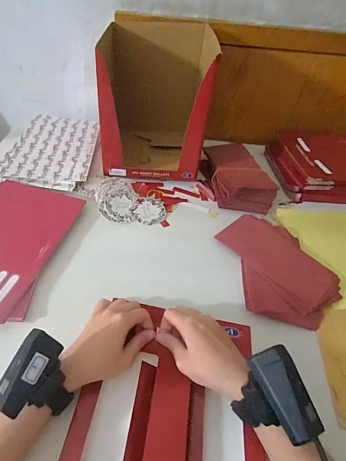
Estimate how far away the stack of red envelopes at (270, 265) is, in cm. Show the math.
Edges: (215, 235), (319, 327)
Physical size ≈ 22.2 cm
Apparent size = √((319 - 215)² + (327 - 235)²) = 139 px
Focal length ≈ 290 px
Distance = focal length × physical size / apparent size = 290 × 22.2 / 139 = 46.3 cm
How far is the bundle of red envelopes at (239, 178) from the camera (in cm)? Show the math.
Edges: (206, 147), (264, 214)
Physical size ≈ 18.9 cm
Apparent size = √((264 - 206)² + (214 - 147)²) = 89 px
Distance = focal length × physical size / apparent size = 290 × 18.9 / 89 = 61.6 cm
